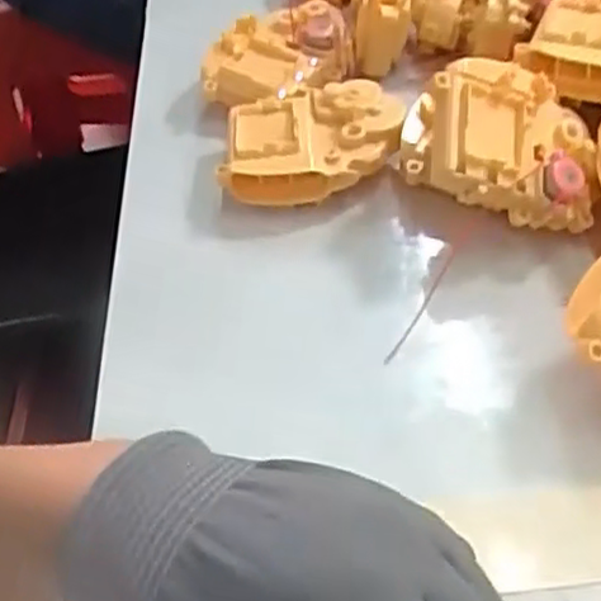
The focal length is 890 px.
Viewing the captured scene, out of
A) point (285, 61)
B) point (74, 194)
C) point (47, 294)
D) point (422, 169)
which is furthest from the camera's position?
point (47, 294)

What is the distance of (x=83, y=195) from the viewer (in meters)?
1.192

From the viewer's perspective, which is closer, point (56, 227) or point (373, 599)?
point (373, 599)

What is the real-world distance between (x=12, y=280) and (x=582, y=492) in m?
1.125

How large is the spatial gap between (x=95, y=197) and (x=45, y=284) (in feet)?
0.664

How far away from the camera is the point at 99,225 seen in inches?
47.45

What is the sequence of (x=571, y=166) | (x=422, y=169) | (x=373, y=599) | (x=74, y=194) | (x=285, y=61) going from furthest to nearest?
(x=74, y=194) > (x=285, y=61) > (x=422, y=169) > (x=571, y=166) > (x=373, y=599)

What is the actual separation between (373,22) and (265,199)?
0.126 metres

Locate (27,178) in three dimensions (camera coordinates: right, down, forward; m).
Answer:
(-0.377, -0.169, 1.223)

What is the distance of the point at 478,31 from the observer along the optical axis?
51.0cm

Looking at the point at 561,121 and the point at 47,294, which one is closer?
the point at 561,121

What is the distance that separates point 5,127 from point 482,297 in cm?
103.0

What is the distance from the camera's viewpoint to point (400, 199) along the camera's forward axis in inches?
18.64

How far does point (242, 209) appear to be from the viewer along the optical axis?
480 millimetres

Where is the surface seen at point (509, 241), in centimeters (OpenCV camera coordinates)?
(10.2, -2.9, 43.7)

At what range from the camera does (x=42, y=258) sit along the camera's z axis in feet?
4.217

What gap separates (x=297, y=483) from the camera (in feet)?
0.769

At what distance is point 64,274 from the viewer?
50.66 inches

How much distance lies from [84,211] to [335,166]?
2.661 feet

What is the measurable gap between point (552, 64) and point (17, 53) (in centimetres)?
90.5

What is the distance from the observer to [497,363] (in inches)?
15.67

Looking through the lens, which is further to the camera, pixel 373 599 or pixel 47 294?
pixel 47 294

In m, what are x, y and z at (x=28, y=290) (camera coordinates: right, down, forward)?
(-0.407, -0.015, 1.333)
